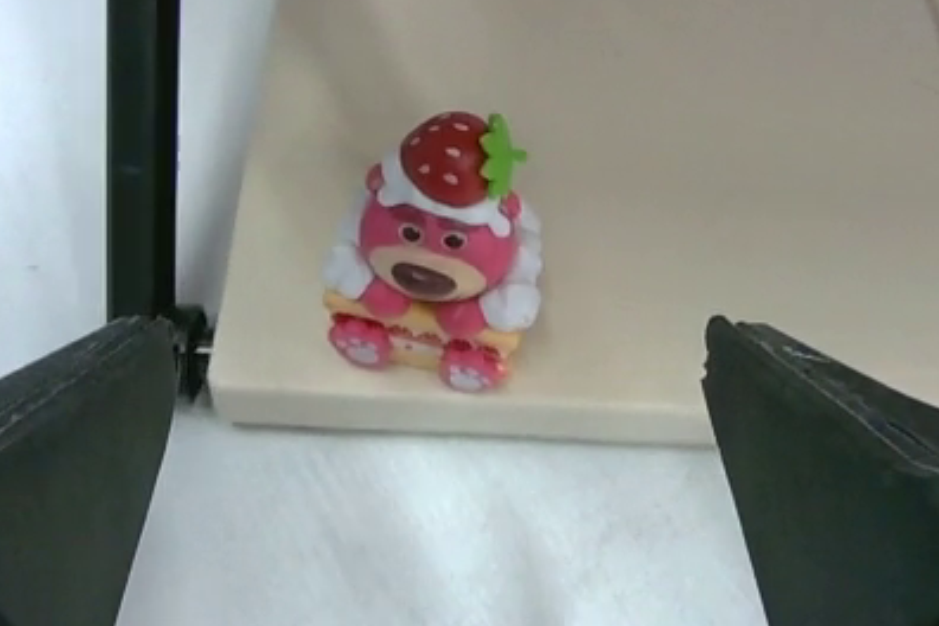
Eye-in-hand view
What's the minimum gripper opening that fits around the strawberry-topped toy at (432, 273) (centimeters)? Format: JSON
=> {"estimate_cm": 5.1}
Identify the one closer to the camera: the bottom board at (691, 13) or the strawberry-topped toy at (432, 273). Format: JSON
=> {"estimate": "strawberry-topped toy"}
